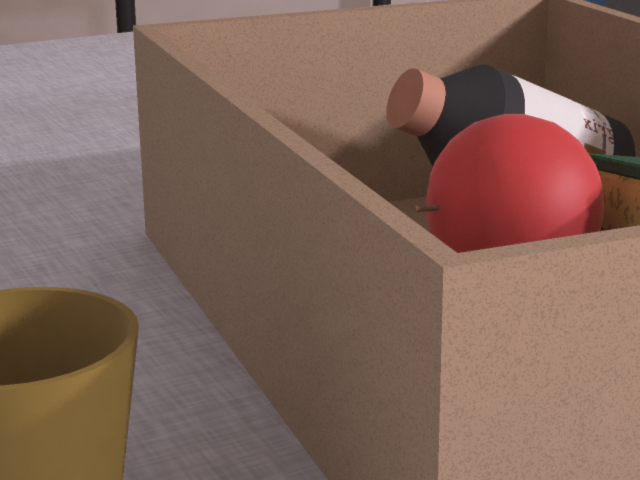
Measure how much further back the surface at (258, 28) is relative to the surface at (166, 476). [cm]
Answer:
It's 22.3 centimeters deeper.
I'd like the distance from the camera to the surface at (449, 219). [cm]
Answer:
Depth: 49.5 centimeters.
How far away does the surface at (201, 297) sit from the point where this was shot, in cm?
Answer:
Close to 63.0 centimeters.
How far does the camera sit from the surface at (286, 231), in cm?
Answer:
The surface at (286, 231) sits about 48.9 centimeters away.
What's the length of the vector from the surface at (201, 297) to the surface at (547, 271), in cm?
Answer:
The distance is about 28.6 centimeters.
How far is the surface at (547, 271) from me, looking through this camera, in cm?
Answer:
Estimated at 37.3 centimeters.
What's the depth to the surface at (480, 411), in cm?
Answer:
Its depth is about 38.1 centimeters.
